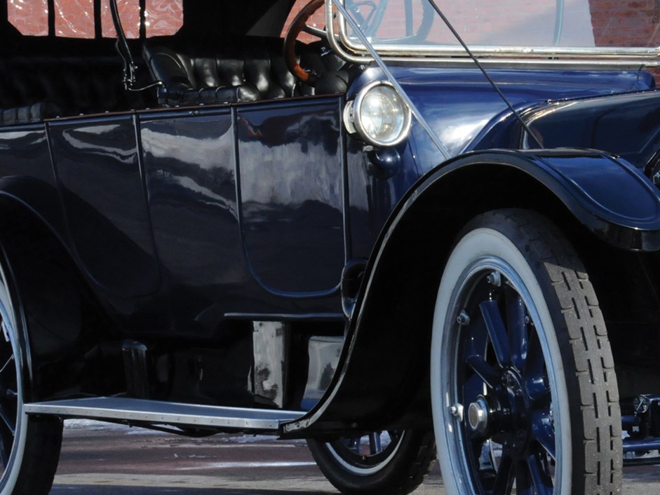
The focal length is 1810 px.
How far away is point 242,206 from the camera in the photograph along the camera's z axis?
5.37m

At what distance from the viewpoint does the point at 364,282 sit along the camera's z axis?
15.0ft

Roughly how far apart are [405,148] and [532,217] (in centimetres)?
87

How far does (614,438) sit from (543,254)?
441 mm

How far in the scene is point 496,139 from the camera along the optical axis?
500 cm

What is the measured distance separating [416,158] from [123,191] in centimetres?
126

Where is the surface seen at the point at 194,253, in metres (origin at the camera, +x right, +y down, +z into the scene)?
(-0.41, 0.02, 5.60)

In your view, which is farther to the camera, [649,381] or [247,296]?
[247,296]

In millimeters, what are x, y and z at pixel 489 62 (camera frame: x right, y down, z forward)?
(477, -554, 5377)

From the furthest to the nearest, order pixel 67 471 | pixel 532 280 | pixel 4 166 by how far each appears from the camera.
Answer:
pixel 67 471, pixel 4 166, pixel 532 280

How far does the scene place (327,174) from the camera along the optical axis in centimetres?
507

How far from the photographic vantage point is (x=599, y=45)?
5633mm

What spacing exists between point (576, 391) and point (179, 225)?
6.68 ft

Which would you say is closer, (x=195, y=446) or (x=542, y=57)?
(x=542, y=57)

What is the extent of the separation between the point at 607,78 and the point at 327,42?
0.95 meters

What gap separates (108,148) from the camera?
231 inches

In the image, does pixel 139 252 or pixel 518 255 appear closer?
pixel 518 255

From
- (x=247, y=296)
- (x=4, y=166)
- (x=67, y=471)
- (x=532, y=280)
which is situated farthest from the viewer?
(x=67, y=471)

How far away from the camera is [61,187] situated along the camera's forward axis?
6.11 m

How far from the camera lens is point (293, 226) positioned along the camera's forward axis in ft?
17.1

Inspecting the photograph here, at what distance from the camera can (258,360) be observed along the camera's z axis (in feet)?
17.8

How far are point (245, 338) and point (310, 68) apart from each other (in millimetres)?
1187

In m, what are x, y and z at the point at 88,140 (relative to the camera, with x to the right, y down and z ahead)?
(-0.78, -0.35, 5.95)
